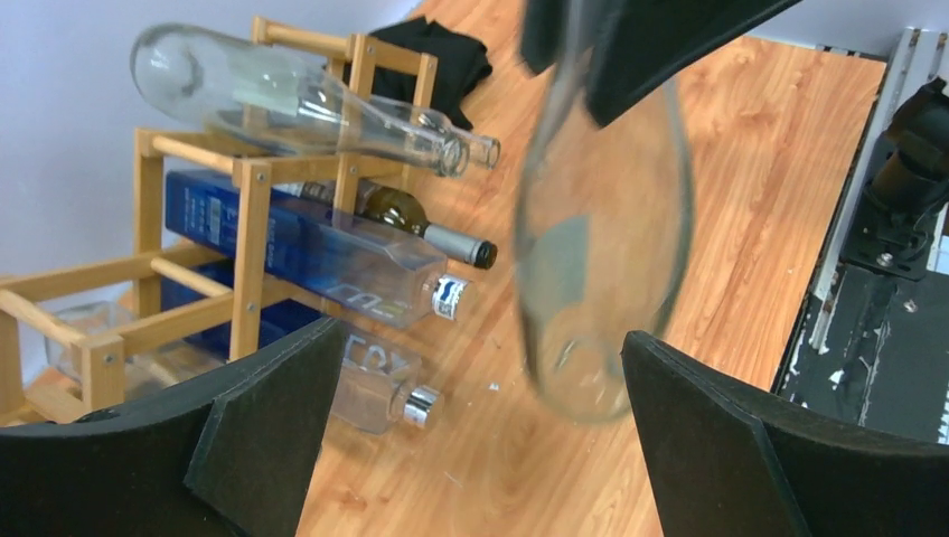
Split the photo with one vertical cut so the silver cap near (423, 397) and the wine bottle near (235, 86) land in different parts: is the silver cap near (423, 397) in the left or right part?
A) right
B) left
A
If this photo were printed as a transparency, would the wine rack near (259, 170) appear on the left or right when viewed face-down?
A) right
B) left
A
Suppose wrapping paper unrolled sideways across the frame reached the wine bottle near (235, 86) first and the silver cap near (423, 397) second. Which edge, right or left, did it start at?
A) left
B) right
A
